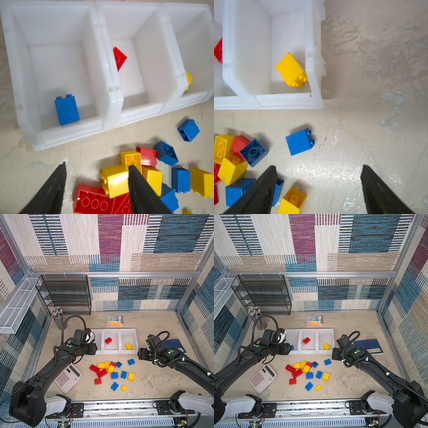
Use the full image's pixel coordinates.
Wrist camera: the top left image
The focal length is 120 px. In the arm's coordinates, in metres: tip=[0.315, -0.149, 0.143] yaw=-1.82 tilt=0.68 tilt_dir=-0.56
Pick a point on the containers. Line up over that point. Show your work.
Containers: pixel (50, 139)
Spot straight below the gripper: (78, 146)
Offset right in the picture ~ -0.045 m
Offset up in the picture ~ 0.018 m
Picture right, in the arm's axes = (cos(yaw), sin(yaw)) = (cos(-1.82), sin(-1.82)) = (-0.247, -0.969)
Picture up, in the arm's axes = (-sin(yaw), cos(yaw)) = (0.969, -0.247)
Move = offset right * picture right + offset up * picture up = -0.045 * (-0.247, -0.969) + 0.018 * (0.969, -0.247) = (0.029, 0.039) m
New position = tip + move = (0.315, -0.149) + (0.029, 0.039) = (0.344, -0.110) m
Length of the move = sqrt(0.029**2 + 0.039**2) = 0.049 m
Lined up before the move (within 0.02 m)? 0.049 >= 0.02, so no
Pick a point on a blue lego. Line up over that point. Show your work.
Blue lego: pixel (67, 110)
Spot straight below the gripper: (78, 146)
Offset right in the picture ~ -0.023 m
Offset up in the picture ~ 0.059 m
Picture right, in the arm's axes = (cos(yaw), sin(yaw)) = (cos(-1.82), sin(-1.82)) = (-0.247, -0.969)
Picture up, in the arm's axes = (-sin(yaw), cos(yaw)) = (0.969, -0.247)
Move = offset right * picture right + offset up * picture up = -0.023 * (-0.247, -0.969) + 0.059 * (0.969, -0.247) = (0.063, 0.008) m
New position = tip + move = (0.315, -0.149) + (0.063, 0.008) = (0.378, -0.141) m
Length of the move = sqrt(0.063**2 + 0.008**2) = 0.064 m
Lined up before the move (within 0.02 m)? 0.064 >= 0.02, so no
